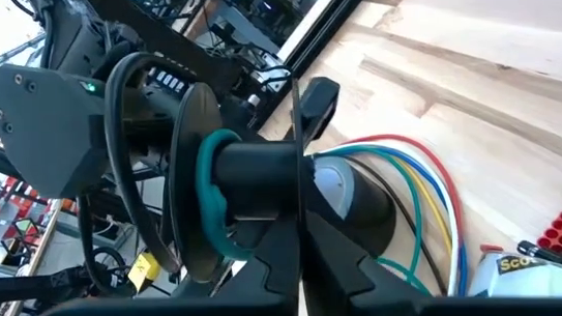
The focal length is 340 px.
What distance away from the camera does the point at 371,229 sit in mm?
344

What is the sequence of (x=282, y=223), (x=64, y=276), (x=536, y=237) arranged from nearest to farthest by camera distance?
(x=282, y=223)
(x=536, y=237)
(x=64, y=276)

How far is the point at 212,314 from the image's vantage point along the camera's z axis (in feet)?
0.11

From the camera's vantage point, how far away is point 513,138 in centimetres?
30.8

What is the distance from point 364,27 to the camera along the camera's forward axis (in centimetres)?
59.2

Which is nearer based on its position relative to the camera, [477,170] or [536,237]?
[536,237]

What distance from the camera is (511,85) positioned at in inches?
13.19

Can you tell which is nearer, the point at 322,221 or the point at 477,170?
the point at 322,221

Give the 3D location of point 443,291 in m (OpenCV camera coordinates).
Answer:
(0.138, 0.114, 0.286)

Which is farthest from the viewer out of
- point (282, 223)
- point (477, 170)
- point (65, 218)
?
point (65, 218)

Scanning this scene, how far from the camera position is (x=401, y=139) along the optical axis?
405mm

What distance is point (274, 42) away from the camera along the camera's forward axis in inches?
96.83

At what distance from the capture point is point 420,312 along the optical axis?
0.128 ft

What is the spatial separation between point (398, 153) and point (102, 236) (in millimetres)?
3736

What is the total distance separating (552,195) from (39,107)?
0.35m

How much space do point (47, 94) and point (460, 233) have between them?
1.053 feet

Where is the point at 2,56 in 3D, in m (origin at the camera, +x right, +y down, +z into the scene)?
(-3.402, -1.239, 3.966)

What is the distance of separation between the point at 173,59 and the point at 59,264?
3.45 m

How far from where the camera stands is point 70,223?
339.6cm

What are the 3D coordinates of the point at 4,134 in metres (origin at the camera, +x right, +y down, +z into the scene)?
(-0.147, -0.013, 0.172)

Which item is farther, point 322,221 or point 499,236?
point 499,236

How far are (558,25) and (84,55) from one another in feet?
1.38

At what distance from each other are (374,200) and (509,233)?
11.7 cm
